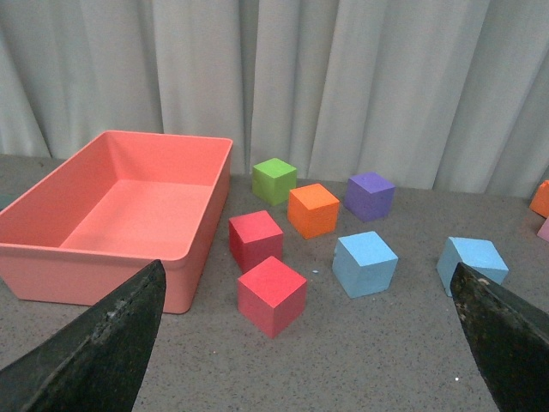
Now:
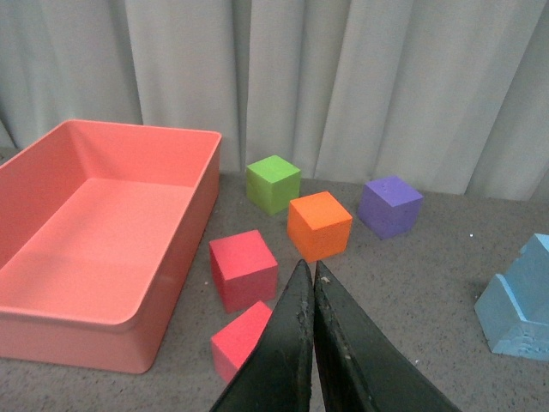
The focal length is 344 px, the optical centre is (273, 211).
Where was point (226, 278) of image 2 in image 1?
[244, 242]
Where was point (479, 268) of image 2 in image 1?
[441, 241]
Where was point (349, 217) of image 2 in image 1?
[337, 201]
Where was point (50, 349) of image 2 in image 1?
hidden
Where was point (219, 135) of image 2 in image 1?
[230, 141]
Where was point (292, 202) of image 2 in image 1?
[291, 191]
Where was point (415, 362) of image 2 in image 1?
[390, 304]
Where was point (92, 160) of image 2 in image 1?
[122, 164]
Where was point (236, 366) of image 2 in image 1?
[257, 295]
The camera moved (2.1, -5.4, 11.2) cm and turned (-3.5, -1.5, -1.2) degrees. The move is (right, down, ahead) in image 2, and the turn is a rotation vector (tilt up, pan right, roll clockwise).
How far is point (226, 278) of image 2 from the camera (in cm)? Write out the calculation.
Match in image 1: (244, 242)
Lens distortion: small
With the camera's turn undone = (244, 242) rotated by (3.5, 1.5, 1.2) degrees = (253, 220)
Shift in y = 220 - 278 = -58 px
Pixels from centre = 220 - 211 = 9 px
Depth = (focal length * move down - pixels from centre * move ahead) / shift = (344 * (-5.4) - 9 * 11.2) / (-58) = (-1857.6 - 100.8) / (-58) = -1958.4 / (-58) = 33.8 cm
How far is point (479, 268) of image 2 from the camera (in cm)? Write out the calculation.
Match in image 1: (441, 241)
Lens distortion: small
With the camera's turn undone = (441, 241) rotated by (3.5, 1.5, 1.2) degrees = (451, 224)
Shift in y = 224 - 268 = -44 px
Pixels from centre = 224 - 211 = 13 px
Depth = (focal length * move down - pixels from centre * move ahead) / shift = (344 * (-5.4) - 13 * 11.2) / (-44) = (-1857.6 - 145.6) / (-44) = -2003.2 / (-44) = 45.5 cm
